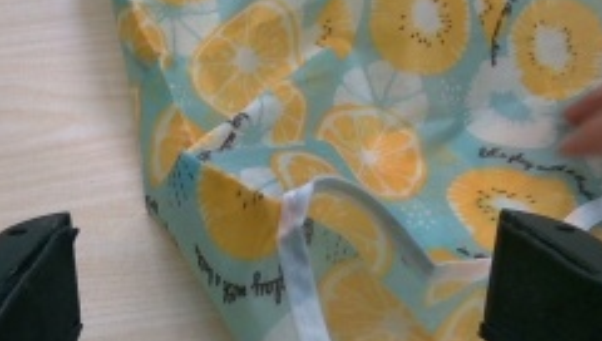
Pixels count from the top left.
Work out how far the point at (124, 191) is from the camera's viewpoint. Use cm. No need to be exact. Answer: 20 cm
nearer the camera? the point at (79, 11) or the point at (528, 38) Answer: The point at (528, 38)
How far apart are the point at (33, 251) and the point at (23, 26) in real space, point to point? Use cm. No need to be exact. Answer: 23 cm
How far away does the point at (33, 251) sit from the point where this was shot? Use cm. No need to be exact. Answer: 8 cm
